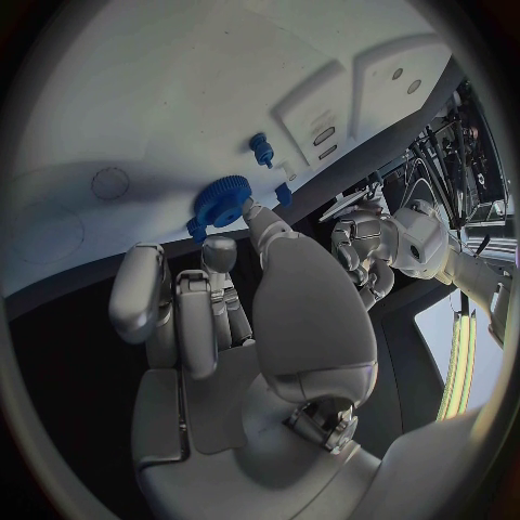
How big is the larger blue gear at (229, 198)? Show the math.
Physical size: about 5.6 cm
Edges: (195, 216), (250, 188)
Apparent size = sqrt((250 - 195)^2 + (216 - 188)^2) = 62 px
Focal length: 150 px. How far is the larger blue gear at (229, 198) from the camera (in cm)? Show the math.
Depth = focal length * physical size / apparent size = 150 * 5.6 / 62 = 13.5 cm
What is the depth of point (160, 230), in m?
0.13
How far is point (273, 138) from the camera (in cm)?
9.7
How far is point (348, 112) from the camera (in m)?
0.09
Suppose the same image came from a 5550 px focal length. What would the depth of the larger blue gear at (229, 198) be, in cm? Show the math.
Depth = focal length * physical size / apparent size = 5550 * 5.6 / 62 = 501.3 cm
